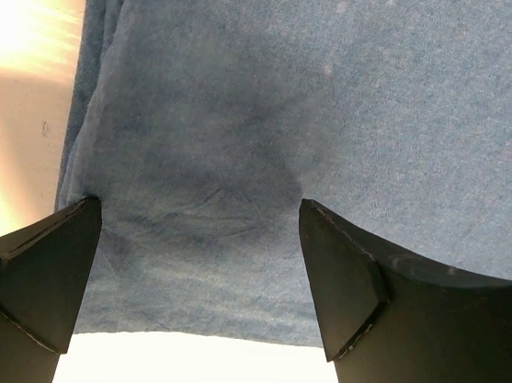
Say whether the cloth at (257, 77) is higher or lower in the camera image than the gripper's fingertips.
Higher
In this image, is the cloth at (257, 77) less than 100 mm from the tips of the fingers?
Yes
